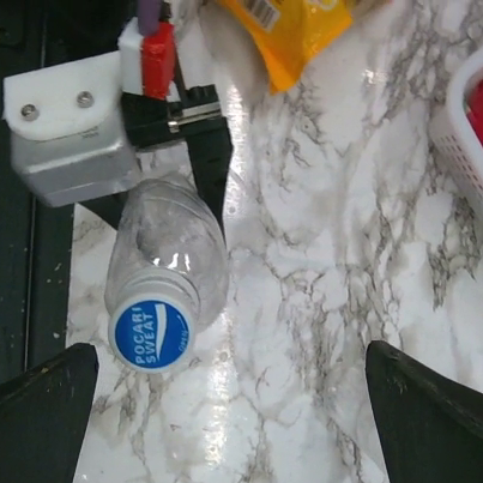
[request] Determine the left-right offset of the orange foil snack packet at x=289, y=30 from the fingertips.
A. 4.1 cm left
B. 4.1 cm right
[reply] B. 4.1 cm right
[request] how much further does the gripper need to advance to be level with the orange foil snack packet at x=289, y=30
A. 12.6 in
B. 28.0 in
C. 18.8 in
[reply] A. 12.6 in
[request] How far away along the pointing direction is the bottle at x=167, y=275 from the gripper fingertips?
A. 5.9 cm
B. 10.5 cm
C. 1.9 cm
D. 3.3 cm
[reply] D. 3.3 cm
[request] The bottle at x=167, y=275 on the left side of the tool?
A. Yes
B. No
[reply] A. Yes
